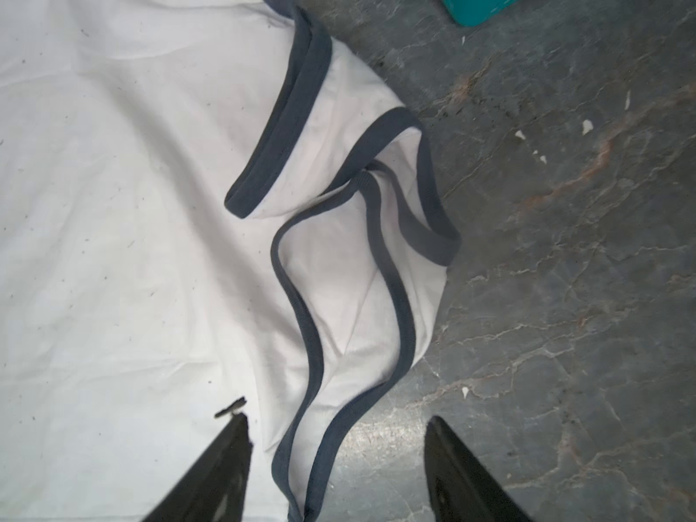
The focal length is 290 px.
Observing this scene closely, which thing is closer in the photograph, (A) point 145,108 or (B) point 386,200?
(B) point 386,200

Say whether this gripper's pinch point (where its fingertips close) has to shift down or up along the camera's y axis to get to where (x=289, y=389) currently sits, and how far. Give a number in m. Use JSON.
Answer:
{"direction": "down", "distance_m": 0.046}

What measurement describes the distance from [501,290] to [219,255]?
0.226 metres

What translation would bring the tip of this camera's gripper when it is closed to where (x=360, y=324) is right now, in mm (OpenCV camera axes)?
(13, -4, 135)

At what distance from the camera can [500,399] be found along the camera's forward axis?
217 millimetres

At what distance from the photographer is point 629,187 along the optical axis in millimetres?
219

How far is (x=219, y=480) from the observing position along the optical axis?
0.069 m

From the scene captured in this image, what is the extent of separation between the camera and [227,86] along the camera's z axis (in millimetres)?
253

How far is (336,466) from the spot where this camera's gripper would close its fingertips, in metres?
0.162

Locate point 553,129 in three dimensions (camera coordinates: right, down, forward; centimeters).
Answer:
(15.6, -9.4, 22.6)

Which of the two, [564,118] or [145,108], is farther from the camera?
[145,108]

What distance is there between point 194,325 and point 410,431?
190mm

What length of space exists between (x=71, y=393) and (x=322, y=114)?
306 millimetres

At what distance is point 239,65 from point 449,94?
0.591 feet

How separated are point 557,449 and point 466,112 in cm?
24.2

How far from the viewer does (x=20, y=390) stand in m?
0.253

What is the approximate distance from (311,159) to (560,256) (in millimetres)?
198

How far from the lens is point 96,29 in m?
0.270

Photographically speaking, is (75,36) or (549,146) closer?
(549,146)

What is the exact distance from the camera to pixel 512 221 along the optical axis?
0.225 metres

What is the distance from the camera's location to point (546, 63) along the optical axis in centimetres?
23.0

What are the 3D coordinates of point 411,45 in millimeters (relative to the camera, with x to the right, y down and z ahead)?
(52, -166, 241)

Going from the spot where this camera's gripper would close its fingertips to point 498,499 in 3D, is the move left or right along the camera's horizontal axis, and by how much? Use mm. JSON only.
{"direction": "right", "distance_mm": 35}

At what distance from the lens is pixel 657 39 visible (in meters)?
0.224

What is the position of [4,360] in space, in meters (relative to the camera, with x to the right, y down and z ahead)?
(-0.313, 0.085, 0.256)
